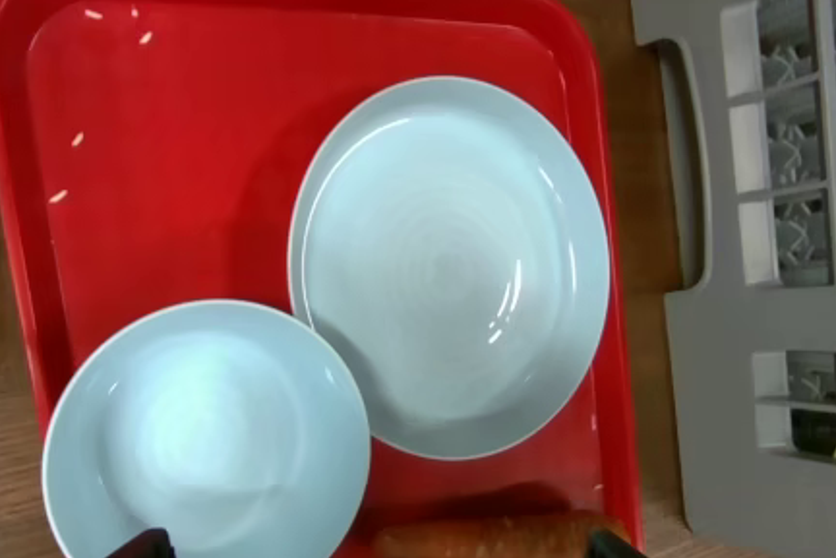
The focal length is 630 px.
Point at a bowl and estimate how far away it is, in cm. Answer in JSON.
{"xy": [209, 444], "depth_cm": 27.4}
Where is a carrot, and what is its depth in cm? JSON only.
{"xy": [540, 543], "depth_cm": 32.2}
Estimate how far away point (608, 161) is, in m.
0.353
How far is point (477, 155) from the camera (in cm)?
32.8
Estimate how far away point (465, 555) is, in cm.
30.9
